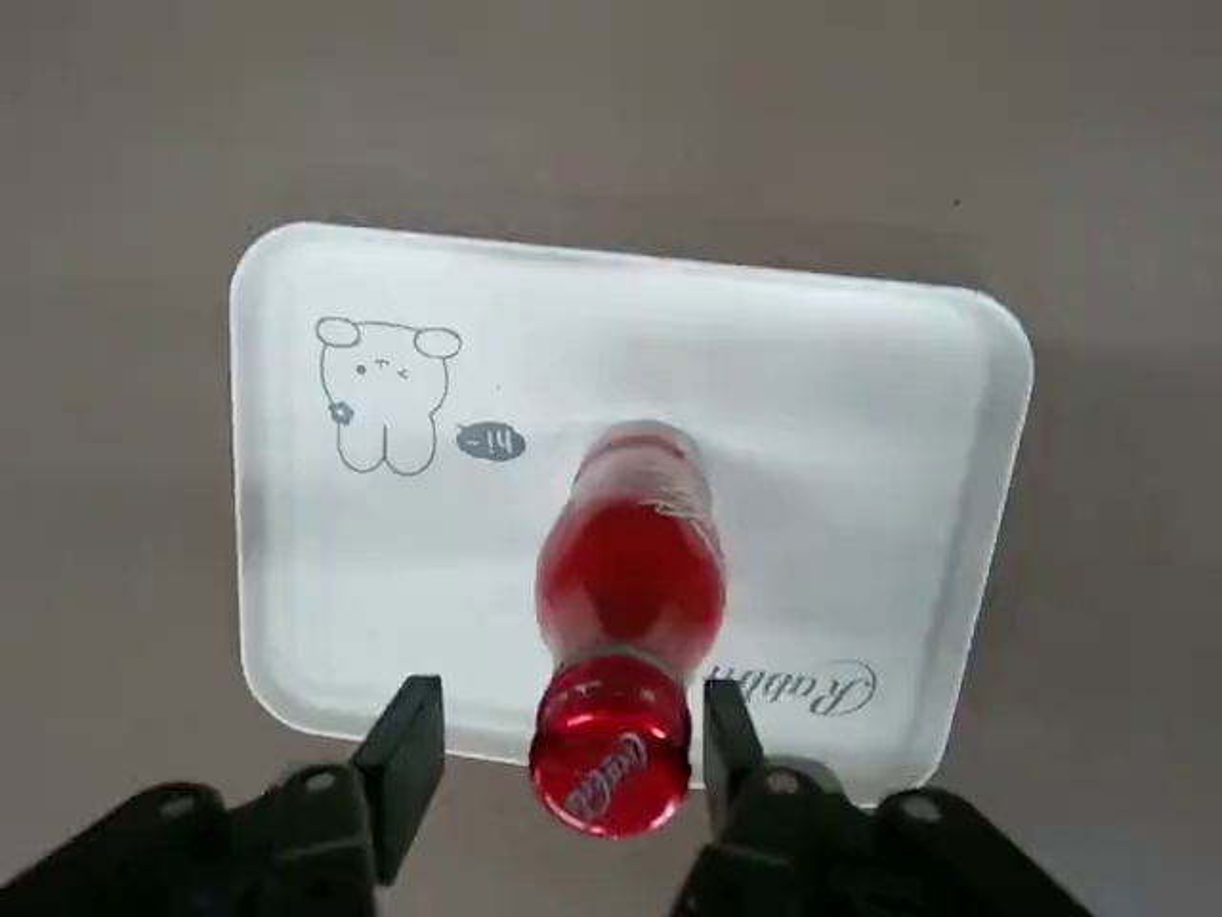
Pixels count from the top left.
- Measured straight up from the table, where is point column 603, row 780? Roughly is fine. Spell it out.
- Nineteen centimetres.
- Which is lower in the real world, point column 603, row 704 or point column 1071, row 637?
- Point column 1071, row 637.
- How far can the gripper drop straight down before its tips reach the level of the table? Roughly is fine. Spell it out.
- Fifteen centimetres.
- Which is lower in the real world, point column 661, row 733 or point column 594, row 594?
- Point column 594, row 594.
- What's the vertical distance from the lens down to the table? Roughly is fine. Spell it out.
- Twenty-nine centimetres.
